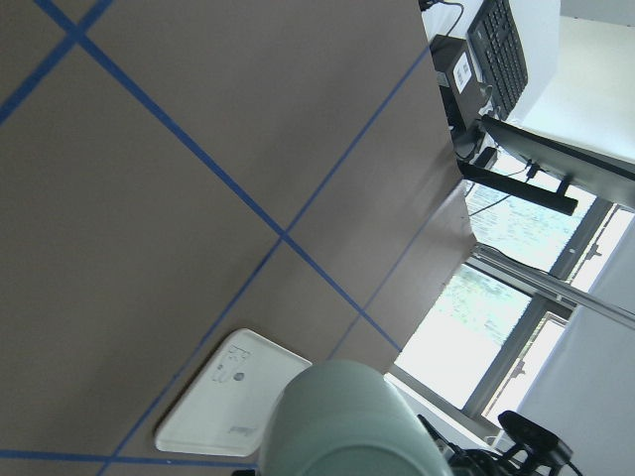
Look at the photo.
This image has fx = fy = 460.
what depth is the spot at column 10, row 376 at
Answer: It's 47.5 cm away.
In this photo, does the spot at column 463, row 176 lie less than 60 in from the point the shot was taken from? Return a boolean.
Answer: true
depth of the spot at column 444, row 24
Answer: The camera is 92.6 cm from the spot at column 444, row 24.
